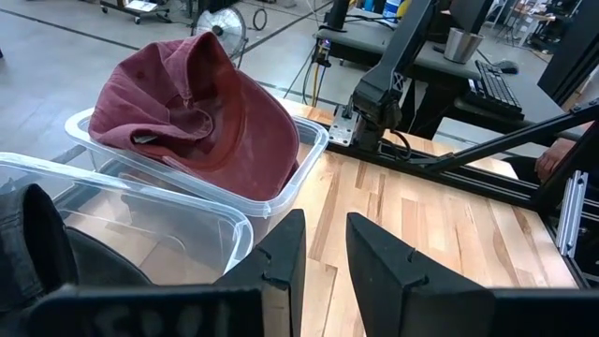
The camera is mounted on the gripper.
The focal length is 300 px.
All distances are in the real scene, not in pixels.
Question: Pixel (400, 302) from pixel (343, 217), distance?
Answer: Approx. 17.1 inches.

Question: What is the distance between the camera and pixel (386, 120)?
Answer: Approx. 22.7 inches.

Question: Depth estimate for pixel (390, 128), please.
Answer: Approx. 23.3 inches.

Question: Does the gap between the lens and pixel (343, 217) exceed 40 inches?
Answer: No.

